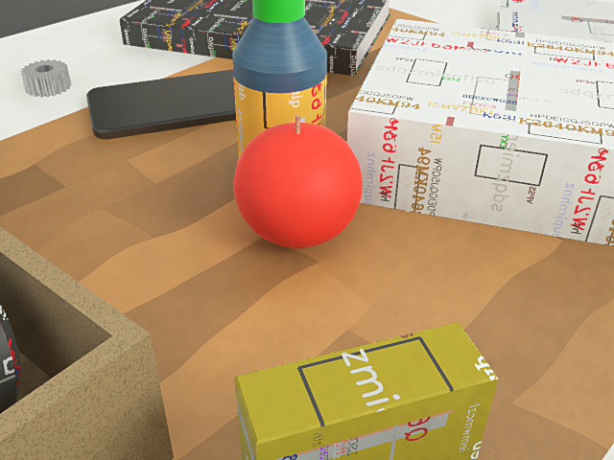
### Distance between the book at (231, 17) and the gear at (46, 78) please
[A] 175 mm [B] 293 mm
[A] 175 mm

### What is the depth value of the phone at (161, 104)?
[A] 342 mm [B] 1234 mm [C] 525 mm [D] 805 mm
[C] 525 mm

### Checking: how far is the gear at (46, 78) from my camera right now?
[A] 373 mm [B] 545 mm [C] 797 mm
[B] 545 mm

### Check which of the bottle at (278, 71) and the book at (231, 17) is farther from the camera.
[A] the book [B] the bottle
[A] the book

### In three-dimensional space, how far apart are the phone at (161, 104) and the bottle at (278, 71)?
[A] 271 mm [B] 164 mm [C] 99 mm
[B] 164 mm

